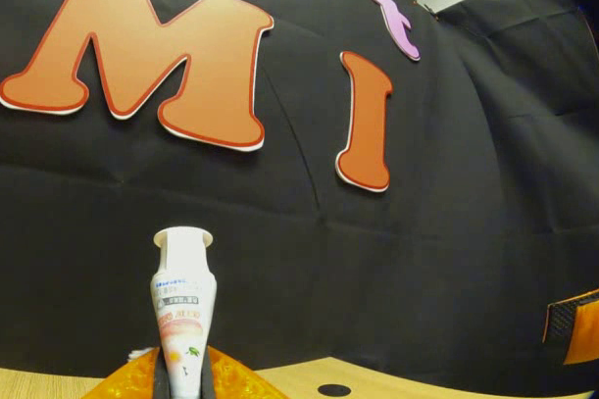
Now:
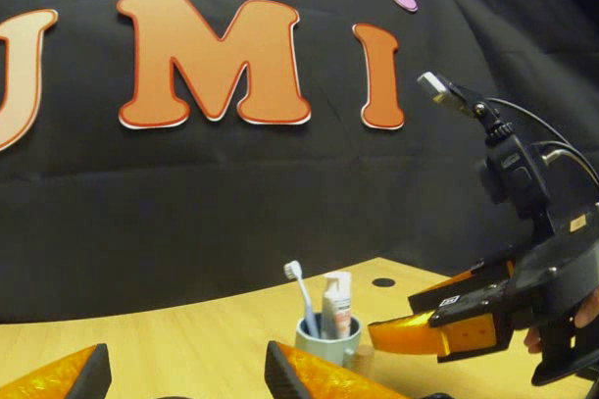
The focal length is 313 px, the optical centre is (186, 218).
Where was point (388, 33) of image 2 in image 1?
[383, 73]
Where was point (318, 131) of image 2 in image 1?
[271, 170]
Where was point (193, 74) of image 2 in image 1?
[110, 56]
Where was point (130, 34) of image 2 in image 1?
[58, 5]
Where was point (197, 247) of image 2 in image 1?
[51, 298]
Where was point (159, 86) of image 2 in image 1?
[61, 62]
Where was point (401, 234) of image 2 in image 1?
[364, 334]
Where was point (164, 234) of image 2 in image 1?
[6, 266]
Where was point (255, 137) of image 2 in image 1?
[176, 157]
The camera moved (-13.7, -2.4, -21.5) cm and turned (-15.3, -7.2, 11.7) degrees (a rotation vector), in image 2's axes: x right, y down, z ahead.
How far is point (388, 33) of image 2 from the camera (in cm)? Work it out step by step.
Match in image 1: (383, 73)
Lens distortion: too large to triangulate
Depth ≈ 59.6 cm
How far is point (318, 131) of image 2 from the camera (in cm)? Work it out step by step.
Match in image 1: (271, 170)
Lens distortion: too large to triangulate
Depth ≈ 63.3 cm
